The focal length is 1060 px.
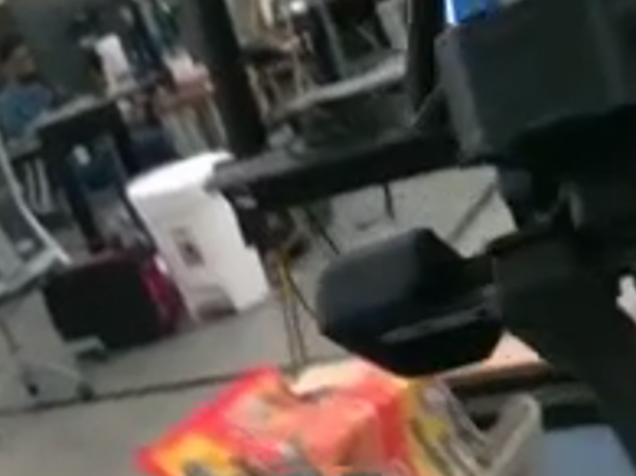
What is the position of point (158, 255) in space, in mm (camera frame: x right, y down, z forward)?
(-635, 75, 4135)

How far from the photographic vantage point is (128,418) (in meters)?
3.537

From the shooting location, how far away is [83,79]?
4.575 metres

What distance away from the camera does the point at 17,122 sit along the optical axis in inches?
174.66

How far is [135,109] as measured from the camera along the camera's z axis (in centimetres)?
458.2

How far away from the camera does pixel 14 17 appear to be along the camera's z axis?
14.738ft

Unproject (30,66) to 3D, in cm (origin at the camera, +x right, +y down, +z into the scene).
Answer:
(-124.5, -73.4, 455.3)

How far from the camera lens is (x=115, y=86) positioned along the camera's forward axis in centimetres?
457.0

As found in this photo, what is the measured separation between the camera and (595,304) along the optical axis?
277 millimetres

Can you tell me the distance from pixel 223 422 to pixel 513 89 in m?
0.408

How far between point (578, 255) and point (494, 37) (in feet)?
0.217

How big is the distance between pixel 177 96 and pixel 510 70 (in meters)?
4.396

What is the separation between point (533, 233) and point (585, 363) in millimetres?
38

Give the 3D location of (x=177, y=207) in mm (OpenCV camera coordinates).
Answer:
(-536, -112, 3986)

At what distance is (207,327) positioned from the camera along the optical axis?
13.623 ft

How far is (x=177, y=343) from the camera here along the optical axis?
4057 mm

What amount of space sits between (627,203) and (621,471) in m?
0.388
